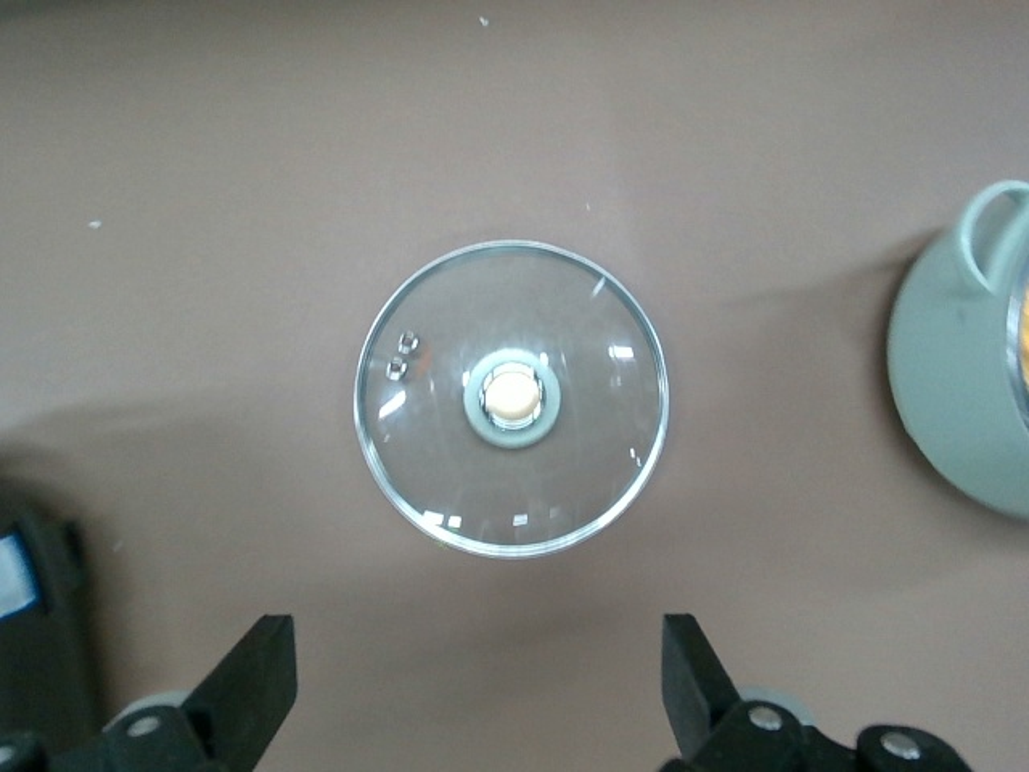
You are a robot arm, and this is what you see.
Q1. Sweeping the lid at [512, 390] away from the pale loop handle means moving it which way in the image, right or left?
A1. left

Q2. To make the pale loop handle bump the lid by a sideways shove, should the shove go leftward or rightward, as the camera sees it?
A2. leftward

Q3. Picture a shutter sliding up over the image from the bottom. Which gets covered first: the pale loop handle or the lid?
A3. the lid

